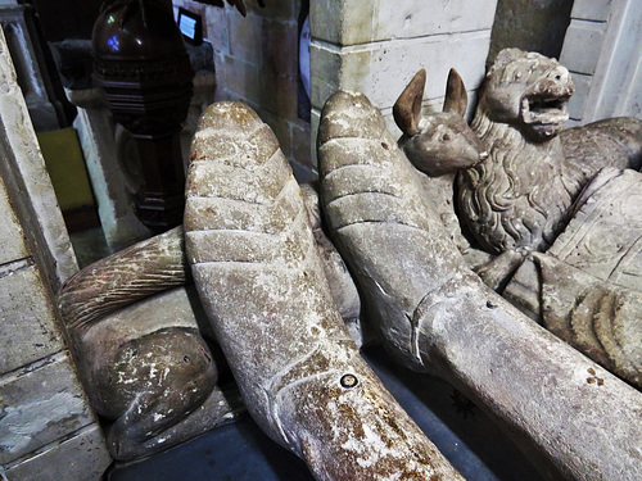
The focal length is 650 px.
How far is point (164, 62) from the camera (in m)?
1.096
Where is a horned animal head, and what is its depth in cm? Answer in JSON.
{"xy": [437, 128], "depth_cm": 89.1}
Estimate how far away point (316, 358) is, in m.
0.727
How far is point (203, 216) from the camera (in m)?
0.751
